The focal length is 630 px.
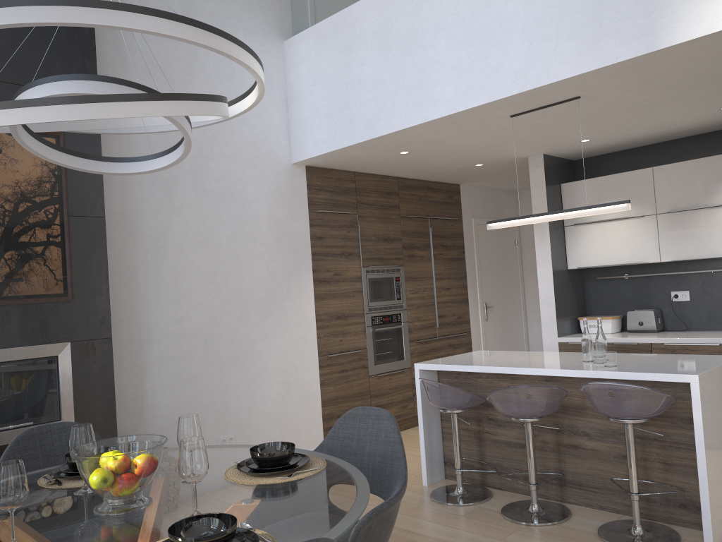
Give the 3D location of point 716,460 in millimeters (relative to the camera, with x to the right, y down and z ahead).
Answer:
(1810, 965, 3188)

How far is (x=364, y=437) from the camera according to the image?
2.56 metres

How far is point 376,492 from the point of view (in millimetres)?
2443

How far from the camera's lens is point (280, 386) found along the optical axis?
16.6ft

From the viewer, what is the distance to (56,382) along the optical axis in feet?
11.7

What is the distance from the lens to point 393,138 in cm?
467

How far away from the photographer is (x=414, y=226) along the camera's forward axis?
21.0 feet

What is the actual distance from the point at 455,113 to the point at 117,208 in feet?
7.69

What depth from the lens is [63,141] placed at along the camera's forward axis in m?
3.64

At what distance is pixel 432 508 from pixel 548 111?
2.70 meters

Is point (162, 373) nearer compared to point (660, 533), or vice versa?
point (660, 533)

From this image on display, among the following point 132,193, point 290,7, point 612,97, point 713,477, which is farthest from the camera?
point 290,7

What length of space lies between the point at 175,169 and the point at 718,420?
376 cm

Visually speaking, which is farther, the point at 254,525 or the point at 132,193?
the point at 132,193

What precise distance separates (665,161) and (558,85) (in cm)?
235

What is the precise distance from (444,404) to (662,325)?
2607 mm

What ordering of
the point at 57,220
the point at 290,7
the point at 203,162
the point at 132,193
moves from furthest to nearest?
the point at 290,7, the point at 203,162, the point at 132,193, the point at 57,220

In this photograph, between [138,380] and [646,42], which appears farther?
[138,380]

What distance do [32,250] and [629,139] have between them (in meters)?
4.57

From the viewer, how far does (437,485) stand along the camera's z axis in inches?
171

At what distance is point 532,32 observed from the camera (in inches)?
145

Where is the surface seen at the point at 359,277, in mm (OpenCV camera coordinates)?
(-10, 62, 5773)

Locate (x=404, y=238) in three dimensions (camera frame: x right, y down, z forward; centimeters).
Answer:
(43, -32, 625)
